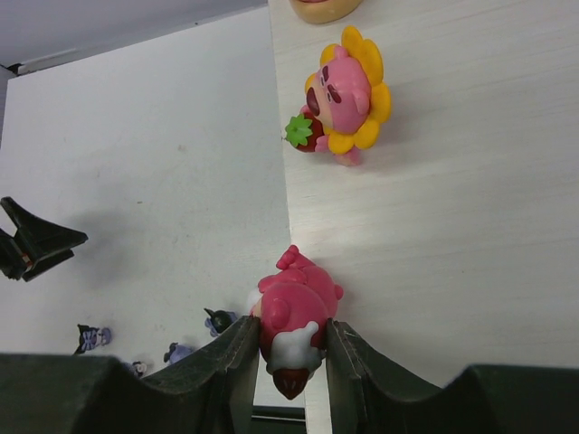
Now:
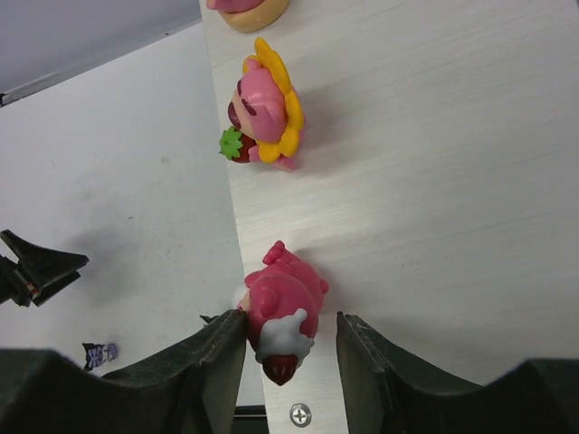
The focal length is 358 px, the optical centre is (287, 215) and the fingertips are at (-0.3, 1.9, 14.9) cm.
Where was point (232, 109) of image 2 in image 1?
[313, 95]
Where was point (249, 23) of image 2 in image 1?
[322, 14]
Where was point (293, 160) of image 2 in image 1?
[358, 155]
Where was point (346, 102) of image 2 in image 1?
[416, 104]
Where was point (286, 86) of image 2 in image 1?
[377, 77]
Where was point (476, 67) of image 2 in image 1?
[554, 81]
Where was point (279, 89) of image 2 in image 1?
[367, 79]
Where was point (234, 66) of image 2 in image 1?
[298, 56]
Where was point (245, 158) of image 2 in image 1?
[311, 147]
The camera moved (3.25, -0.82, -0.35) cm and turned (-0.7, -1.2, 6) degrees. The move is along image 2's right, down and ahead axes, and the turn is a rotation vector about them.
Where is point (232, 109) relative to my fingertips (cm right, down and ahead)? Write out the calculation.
In image 1: (313, 95)
Lens distortion: small
Without the rotation = (313, 95) rotated by (0.7, 1.2, -6) degrees = (308, 87)
Parallax in x = 308 - 232 = 76 px
Pixels from centre = 308 - 287 = 21 px
Depth = (focal length * move right - pixels from centre * move ahead) / parallax = (358 * 3.25 - 21 * (-0.35)) / 76 = (1163.5 - (-7.35)) / 76 = 1170.85 / 76 = 15.4 cm
Right of the camera = (x - centre x) * depth / focal length = (232 - 287) * 15.4 / 358 = -2.4 cm
Down from the camera = (y - centre y) * depth / focal length = (109 - 215) * 15.4 / 358 = -4.6 cm
From the fingertips = (right, down, depth) - fingertips = (-2.4, -4.6, 15.4) - (-0.3, 1.9, 14.9) = (-2.1, -6.5, 0.5) cm
Would closing now pinch that exact spot? no
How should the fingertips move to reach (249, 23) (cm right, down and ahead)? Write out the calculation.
In image 1: (322, 14)
Lens distortion: small
Without the rotation = (322, 14) rotated by (0.7, 1.2, -6) degrees = (308, 5)
Parallax in x = 308 - 249 = 59 px
Pixels from centre = 308 - 287 = 21 px
Depth = (focal length * move right - pixels from centre * move ahead) / parallax = (358 * 3.25 - 21 * (-0.35)) / 59 = (1163.5 - (-7.35)) / 59 = 1170.85 / 59 = 19.8 cm
Right of the camera: about -2.1 cm
Down from the camera: about -10.8 cm
From the fingertips = (right, down, depth) - fingertips = (-2.1, -10.8, 19.8) - (-0.3, 1.9, 14.9) = (-1.8, -12.7, 4.9) cm
Would closing now pinch that exact spot? no
